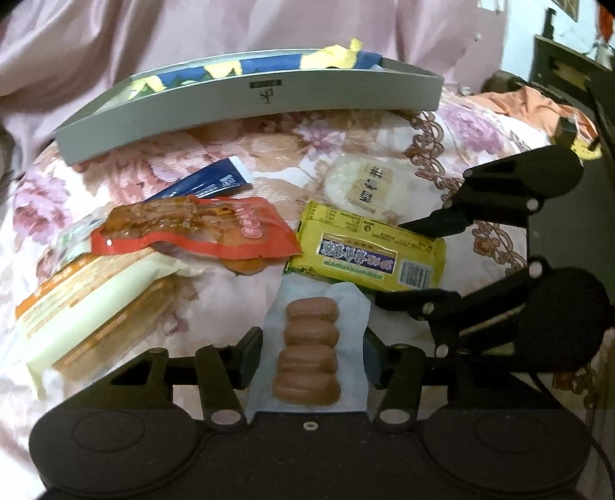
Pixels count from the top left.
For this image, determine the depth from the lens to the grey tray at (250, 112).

19.1 centimetres

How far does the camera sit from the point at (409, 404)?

6.3 centimetres

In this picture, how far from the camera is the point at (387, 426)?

5.5 centimetres

